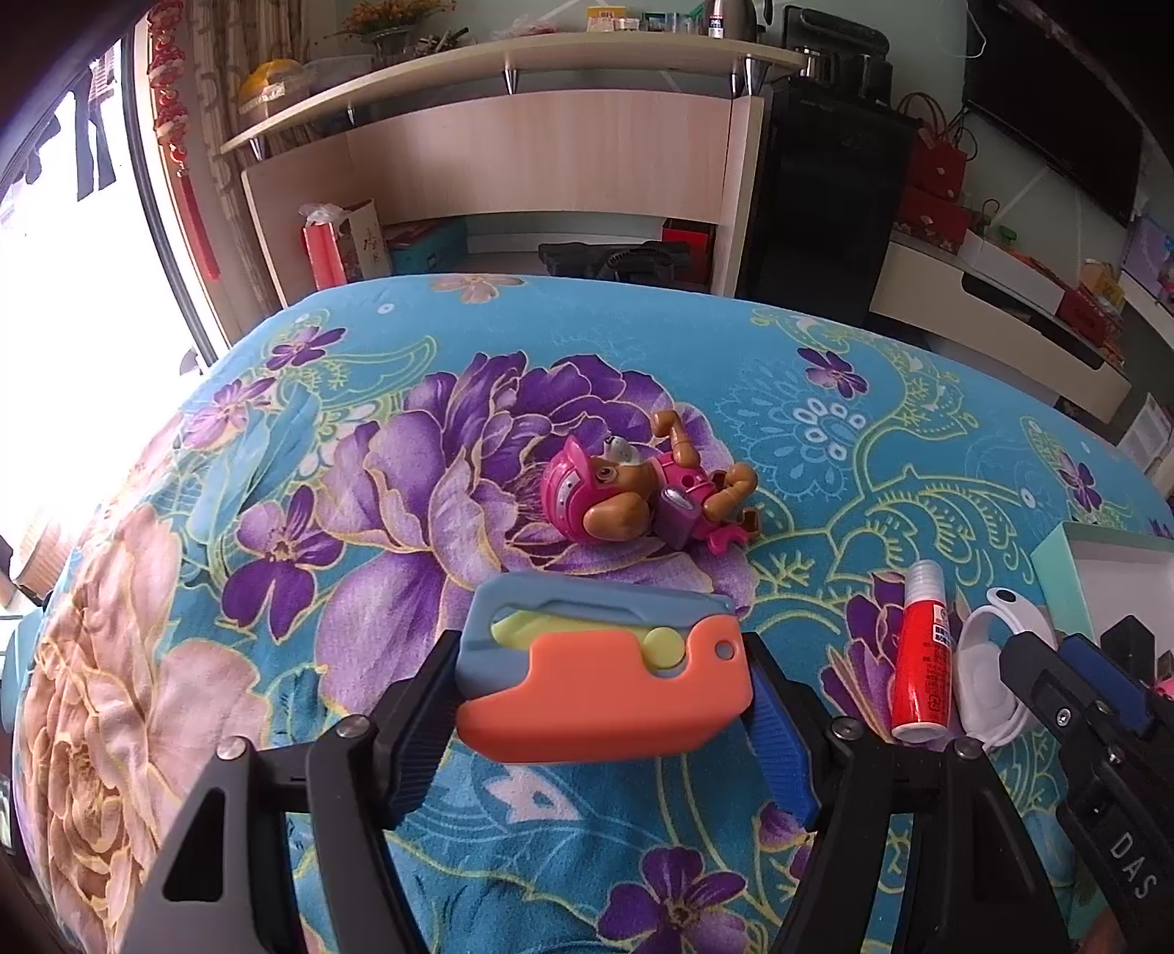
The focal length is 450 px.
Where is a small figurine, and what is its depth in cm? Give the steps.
Position in the image: (617, 494)
Opposite edges: (546, 469), (755, 488)
Apparent size = √((755 − 546)² + (488 − 469)²) = 210 px
True size ≈ 7.8 cm
Depth = focal length × true size ÷ apparent size = 450 × 7.8 ÷ 210 = 16.7 cm
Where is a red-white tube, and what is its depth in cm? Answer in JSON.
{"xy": [923, 677], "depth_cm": 12.1}
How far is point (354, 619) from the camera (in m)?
0.149
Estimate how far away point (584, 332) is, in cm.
25.9
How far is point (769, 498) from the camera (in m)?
0.186
